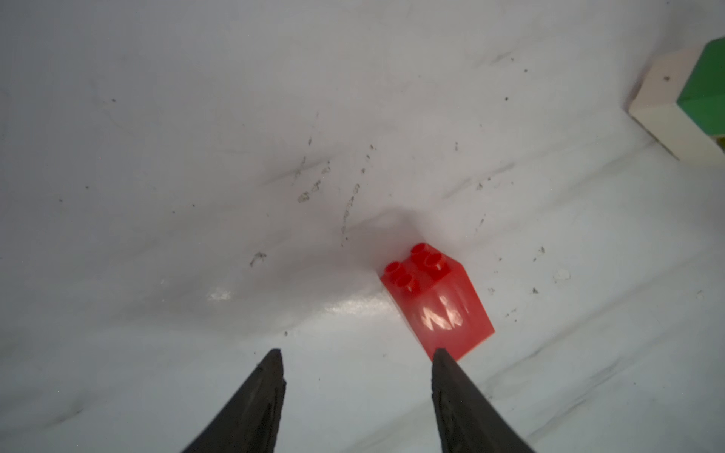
The range from the camera to point (x=529, y=348) is 16.2 centimeters.
The distance of point (x=565, y=224) from point (x=211, y=32) is about 20.1 centimeters.
Looking through the camera, point (x=541, y=253) is about 15.1 centimeters away.
Point (x=471, y=368) sits 15.5 centimeters from the camera.
The distance from the camera to point (x=390, y=312) is 13.7 centimeters.
